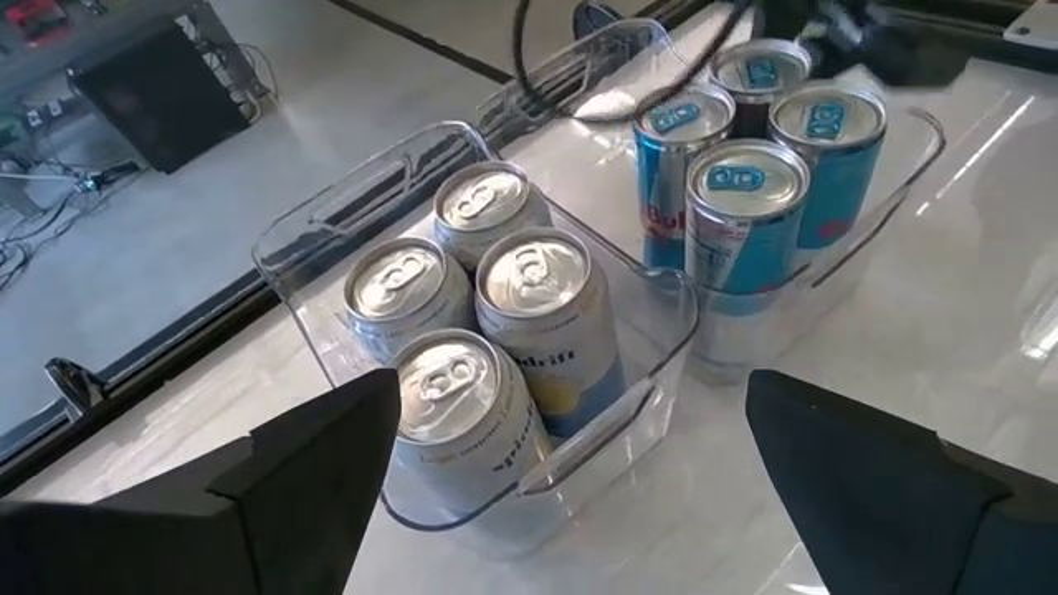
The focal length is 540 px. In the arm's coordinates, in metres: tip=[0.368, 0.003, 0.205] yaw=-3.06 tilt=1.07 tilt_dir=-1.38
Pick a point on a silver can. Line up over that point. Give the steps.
Silver can: pixel (409, 291)
Spot straight below the gripper: below the image
Error right in the image ≈ -0.093 m
Error up in the image ≈ 0.124 m
Image right, in the arm's axes = (cos(yaw), sin(yaw)) = (cos(-3.06), sin(-3.06)) = (-0.997, -0.082)
Image up, in the arm's axes = (-sin(yaw), cos(yaw)) = (0.082, -0.997)
Move = error right * image right + error up * image up = -0.093 * (-0.997, -0.082) + 0.124 * (0.082, -0.997) = (0.103, -0.116) m
New position = tip + move = (0.368, 0.003) + (0.103, -0.116) = (0.471, -0.113) m
Distance to move = sqrt(0.103^2 + (-0.116)^2) = 0.155 m
Lined up to begin with (within 0.02 m)? 0.155 >= 0.02, so no
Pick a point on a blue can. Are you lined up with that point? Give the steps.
Blue can: pixel (685, 124)
Spot straight below the gripper: below the image
Error right in the image ≈ 0.056 m
Error up in the image ≈ 0.191 m
Image right, in the arm's axes = (cos(yaw), sin(yaw)) = (cos(-3.06), sin(-3.06)) = (-0.997, -0.082)
Image up, in the arm's axes = (-sin(yaw), cos(yaw)) = (0.082, -0.997)
Move = error right * image right + error up * image up = 0.056 * (-0.997, -0.082) + 0.191 * (0.082, -0.997) = (-0.040, -0.195) m
New position = tip + move = (0.368, 0.003) + (-0.040, -0.195) = (0.328, -0.192) m
Distance to move = sqrt((-0.040)^2 + (-0.195)^2) = 0.199 m
Lined up (within 0.02 m)? 0.199 >= 0.02, so no
